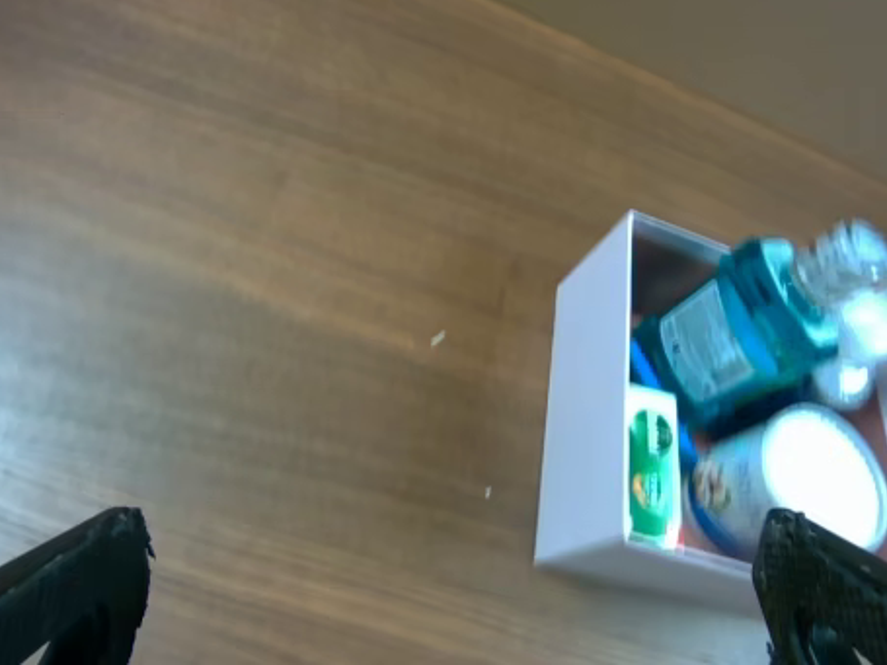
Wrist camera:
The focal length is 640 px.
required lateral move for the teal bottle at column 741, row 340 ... Right.
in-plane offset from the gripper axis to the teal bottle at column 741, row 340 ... 0.157 meters right; 0.091 meters down.
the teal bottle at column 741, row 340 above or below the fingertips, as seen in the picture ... Above.
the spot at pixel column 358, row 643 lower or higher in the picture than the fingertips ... Lower.
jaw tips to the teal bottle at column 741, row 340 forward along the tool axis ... 0.233 meters.
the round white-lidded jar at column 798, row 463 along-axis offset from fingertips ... 0.203 meters.
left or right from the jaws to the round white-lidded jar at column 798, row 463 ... Right.
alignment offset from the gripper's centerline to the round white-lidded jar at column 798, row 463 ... 0.188 meters right; 0.151 meters down.
